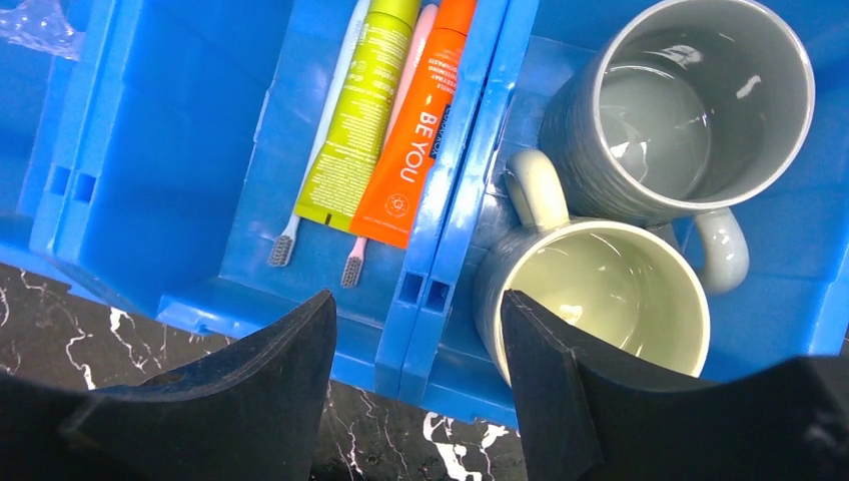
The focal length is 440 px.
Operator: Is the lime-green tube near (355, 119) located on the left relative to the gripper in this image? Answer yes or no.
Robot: yes
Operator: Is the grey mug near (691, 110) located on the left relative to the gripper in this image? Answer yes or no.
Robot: no
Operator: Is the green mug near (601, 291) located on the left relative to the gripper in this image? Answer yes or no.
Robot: no
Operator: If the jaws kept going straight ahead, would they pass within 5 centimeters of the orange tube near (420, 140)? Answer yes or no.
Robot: yes
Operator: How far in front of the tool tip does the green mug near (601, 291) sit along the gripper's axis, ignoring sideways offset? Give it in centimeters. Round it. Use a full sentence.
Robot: The forward distance from the fingertips along the approach axis to the green mug near (601, 291) is 4 centimeters.
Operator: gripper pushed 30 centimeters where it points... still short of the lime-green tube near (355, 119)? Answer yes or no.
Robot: no
